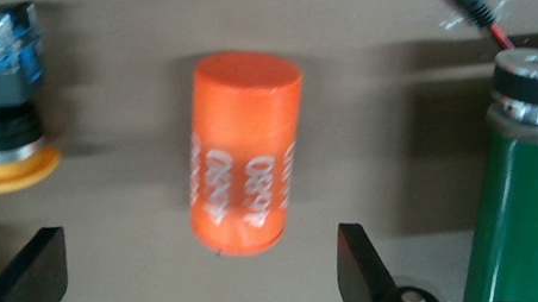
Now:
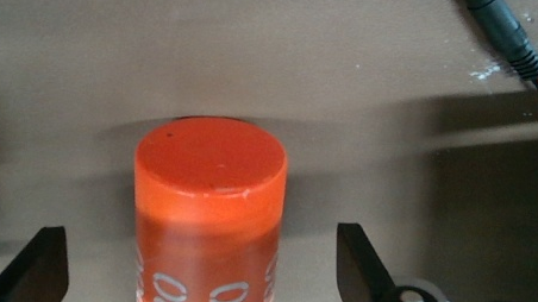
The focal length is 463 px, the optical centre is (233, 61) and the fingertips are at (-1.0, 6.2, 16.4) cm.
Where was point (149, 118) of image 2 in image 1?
[202, 51]
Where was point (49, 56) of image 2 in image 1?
[131, 5]
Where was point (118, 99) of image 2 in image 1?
[180, 36]
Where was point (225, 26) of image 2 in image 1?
out of view
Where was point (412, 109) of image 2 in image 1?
[395, 50]
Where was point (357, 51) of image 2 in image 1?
[354, 4]
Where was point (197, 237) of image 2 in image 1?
[239, 121]
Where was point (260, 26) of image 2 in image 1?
out of view
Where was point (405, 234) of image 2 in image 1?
[390, 150]
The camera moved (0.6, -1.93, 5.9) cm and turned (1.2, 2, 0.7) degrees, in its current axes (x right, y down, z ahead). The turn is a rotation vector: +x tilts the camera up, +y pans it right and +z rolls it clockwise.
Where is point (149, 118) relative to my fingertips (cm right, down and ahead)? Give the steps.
In image 1: (202, 51)
Lens distortion: small
Without the rotation = (202, 51) rotated by (-1.2, -2, -0.7) degrees = (186, 61)
Parallax in y = 61 − 118 = -57 px
Pixels from centre = 61 − 61 = 0 px
Depth = (focal length × move down − pixels from centre × move ahead) / parallax = (463 × (-1.93) − 0 × 5.9) / (-57) = (-893.59 − 0) / (-57) = -893.59 / (-57) = 15.7 cm
Right of the camera = (x − centre x) × depth / focal length = (149 − 233) × 15.7 / 463 = -2.8 cm
Down from the camera = (y − centre y) × depth / focal length = (118 − 61) × 15.7 / 463 = 1.9 cm
Offset = (right, down, depth) − fingertips = (-2.8, 1.9, 15.7) − (-1.0, 6.2, 16.4) = (-1.8, -4.3, -0.7) cm
Between the fingers? no
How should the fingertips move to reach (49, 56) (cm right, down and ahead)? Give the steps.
In image 1: (131, 5)
Lens distortion: small
Without the rotation = (131, 5) rotated by (-1.2, -2, -0.7) degrees = (114, 16)
Parallax in x = 114 − 49 = 65 px
Pixels from centre = 114 − 233 = -119 px
Depth = (focal length × move right − pixels from centre × move ahead) / parallax = (463 × 0.6 − (-119) × 5.9) / 65 = (277.8 − (-702.1)) / 65 = 979.9 / 65 = 15.1 cm
Right of the camera = (x − centre x) × depth / focal length = (49 − 233) × 15.1 / 463 = -6.0 cm
Down from the camera = (y − centre y) × depth / focal length = (56 − 61) × 15.1 / 463 = -0.2 cm
Offset = (right, down, depth) − fingertips = (-6.0, -0.2, 15.1) − (-1.0, 6.2, 16.4) = (-5.0, -6.4, -1.3) cm
Between the fingers? no
